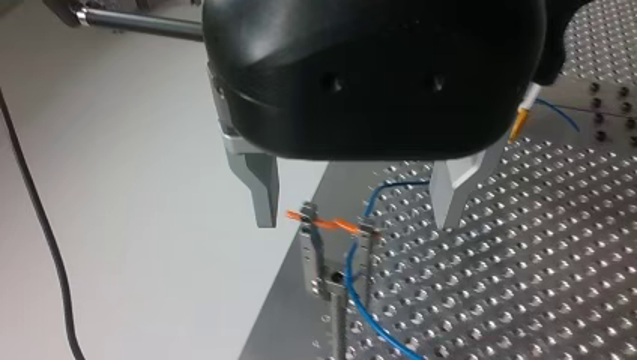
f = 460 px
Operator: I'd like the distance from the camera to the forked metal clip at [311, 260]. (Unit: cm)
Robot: Maybe 20.9cm.
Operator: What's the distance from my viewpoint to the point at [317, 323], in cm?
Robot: Roughly 33.4cm from the viewpoint.
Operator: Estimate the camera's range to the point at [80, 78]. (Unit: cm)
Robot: The point at [80, 78] sits about 176.8cm away.
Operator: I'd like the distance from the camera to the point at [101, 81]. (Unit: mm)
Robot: Roughly 1746mm.
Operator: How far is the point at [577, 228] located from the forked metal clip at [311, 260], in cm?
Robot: My estimate is 28.2cm.
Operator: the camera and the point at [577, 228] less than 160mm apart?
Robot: no
